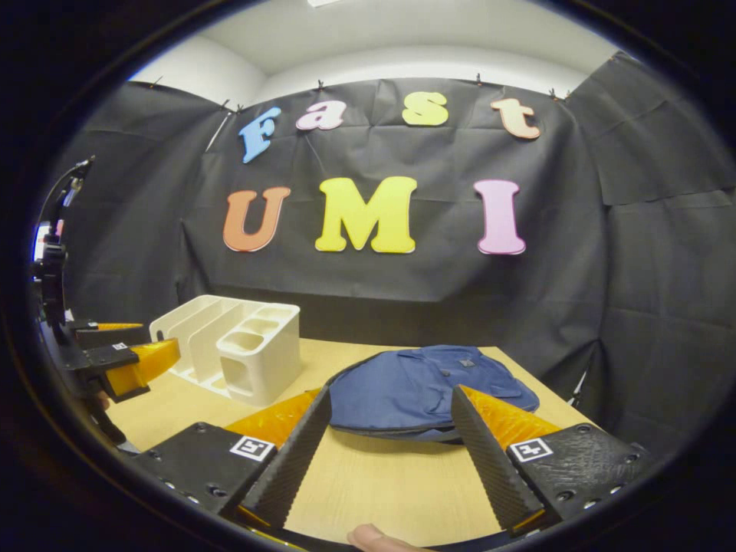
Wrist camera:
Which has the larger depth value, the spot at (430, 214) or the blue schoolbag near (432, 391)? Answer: spot at (430, 214)
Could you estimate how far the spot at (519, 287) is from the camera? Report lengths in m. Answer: 0.733
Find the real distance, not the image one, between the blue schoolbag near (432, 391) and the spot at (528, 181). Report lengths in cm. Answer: 86.4
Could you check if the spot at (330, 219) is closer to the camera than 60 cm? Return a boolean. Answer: False
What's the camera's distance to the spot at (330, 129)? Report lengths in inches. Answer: 34.6
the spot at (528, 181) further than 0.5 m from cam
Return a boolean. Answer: True
